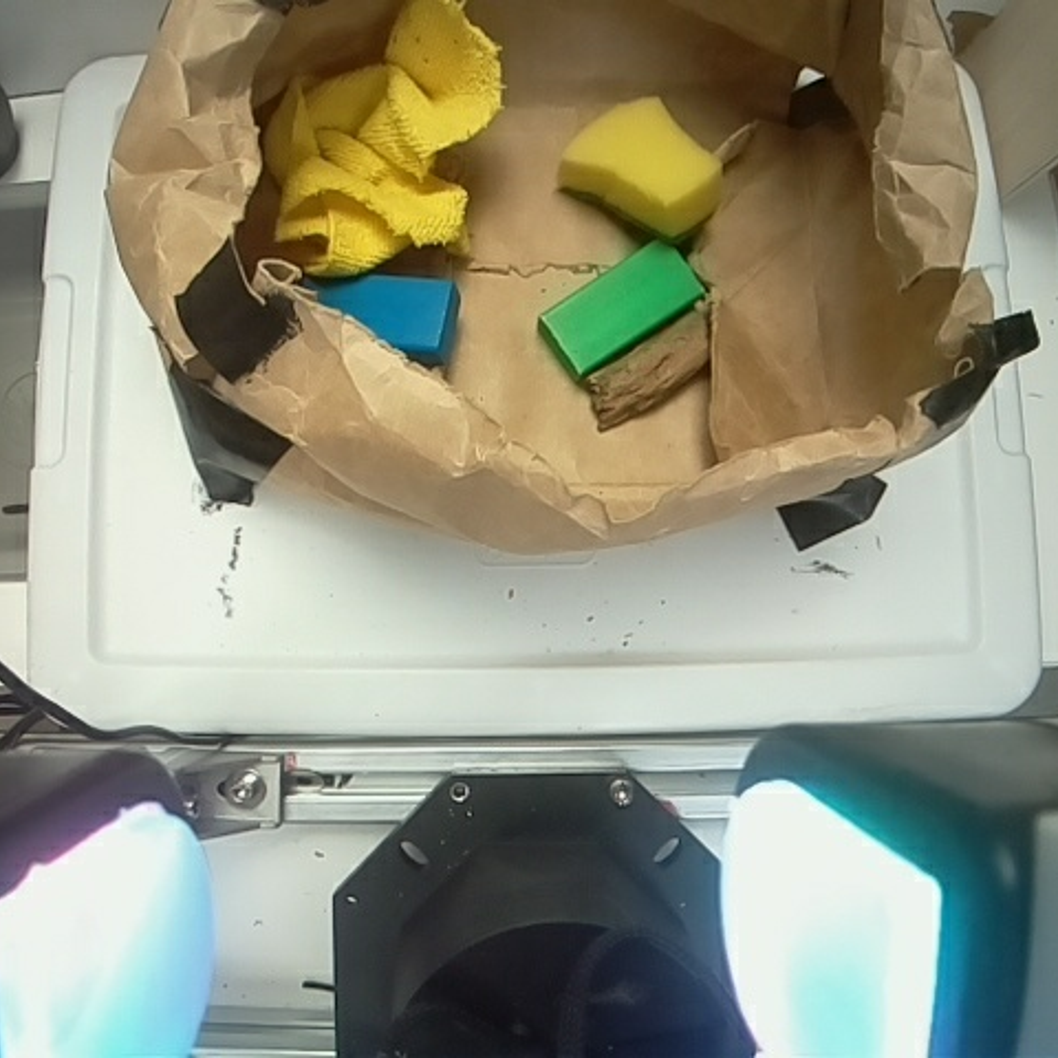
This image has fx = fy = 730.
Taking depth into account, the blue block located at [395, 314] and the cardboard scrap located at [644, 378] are 0.10 m apart.
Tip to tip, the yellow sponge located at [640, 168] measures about 0.06 m.
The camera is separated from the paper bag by 0.17 m.
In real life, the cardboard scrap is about 0.05 m long.
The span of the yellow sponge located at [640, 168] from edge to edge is 0.04 m.
